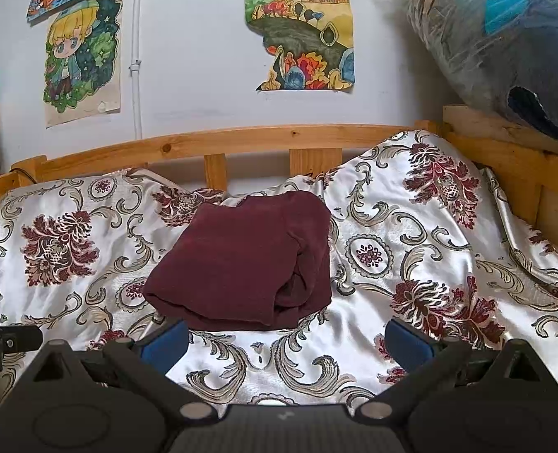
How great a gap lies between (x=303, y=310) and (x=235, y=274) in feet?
0.28

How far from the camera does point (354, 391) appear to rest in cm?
23.5

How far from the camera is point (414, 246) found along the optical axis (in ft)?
1.28

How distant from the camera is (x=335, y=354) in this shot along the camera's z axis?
28.0 cm

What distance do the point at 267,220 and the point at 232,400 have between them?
25.6cm

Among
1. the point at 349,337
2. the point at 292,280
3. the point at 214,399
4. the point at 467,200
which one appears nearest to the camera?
the point at 214,399

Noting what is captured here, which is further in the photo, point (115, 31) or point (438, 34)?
point (115, 31)

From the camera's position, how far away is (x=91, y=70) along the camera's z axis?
0.61 metres

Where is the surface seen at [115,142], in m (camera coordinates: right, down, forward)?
(-0.414, -0.218, 0.679)

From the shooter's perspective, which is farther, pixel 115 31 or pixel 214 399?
pixel 115 31

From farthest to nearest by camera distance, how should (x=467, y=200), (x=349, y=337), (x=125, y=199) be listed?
1. (x=125, y=199)
2. (x=467, y=200)
3. (x=349, y=337)

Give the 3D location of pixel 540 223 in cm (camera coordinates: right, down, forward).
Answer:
(43.5, -1.5, 37.5)

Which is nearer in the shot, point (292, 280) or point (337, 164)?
point (292, 280)

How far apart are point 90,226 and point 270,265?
1.225 ft

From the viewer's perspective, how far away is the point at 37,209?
0.45m

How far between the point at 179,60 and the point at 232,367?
26.67 inches

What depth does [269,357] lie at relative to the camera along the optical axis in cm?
28.8

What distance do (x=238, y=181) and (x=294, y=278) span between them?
39.4cm

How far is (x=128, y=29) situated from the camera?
590 mm

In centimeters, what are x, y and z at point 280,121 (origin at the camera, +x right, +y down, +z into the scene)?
(0.1, -24.7, 69.5)

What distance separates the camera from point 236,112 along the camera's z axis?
684 mm

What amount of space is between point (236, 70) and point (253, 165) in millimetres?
237

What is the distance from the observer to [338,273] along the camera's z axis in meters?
0.40
